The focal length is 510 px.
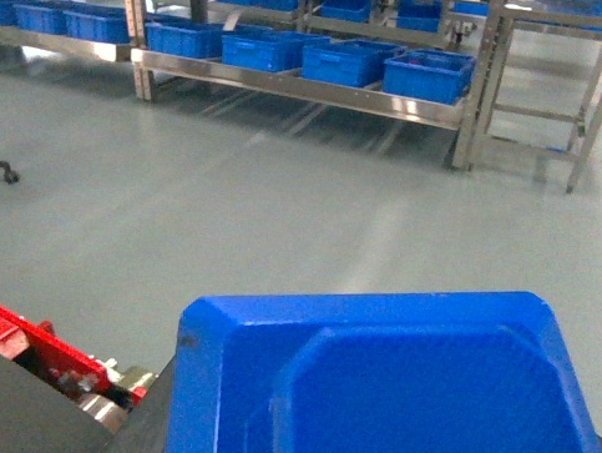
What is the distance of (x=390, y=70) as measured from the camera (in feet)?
7.778

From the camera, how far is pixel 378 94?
7.907 ft

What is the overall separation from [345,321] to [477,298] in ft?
0.067

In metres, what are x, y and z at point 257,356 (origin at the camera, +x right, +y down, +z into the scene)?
(-0.005, 0.016, 0.061)

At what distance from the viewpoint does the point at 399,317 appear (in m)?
0.062

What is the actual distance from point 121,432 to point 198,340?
0.074ft

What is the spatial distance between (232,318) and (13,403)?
1.350 feet

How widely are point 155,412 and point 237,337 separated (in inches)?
0.78

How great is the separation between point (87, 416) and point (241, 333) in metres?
0.389

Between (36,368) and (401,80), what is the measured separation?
2194mm

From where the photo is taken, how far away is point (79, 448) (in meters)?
0.367

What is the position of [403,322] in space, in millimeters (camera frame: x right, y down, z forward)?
(12, 12, 60)

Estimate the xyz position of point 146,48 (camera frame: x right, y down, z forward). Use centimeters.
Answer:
(-89.5, -103.4, 290.4)

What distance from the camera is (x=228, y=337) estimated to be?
0.200 ft

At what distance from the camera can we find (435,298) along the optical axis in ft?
0.222

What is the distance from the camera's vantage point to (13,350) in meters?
0.445

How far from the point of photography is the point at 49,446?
14.30 inches

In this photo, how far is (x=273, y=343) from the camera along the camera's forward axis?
0.061 m
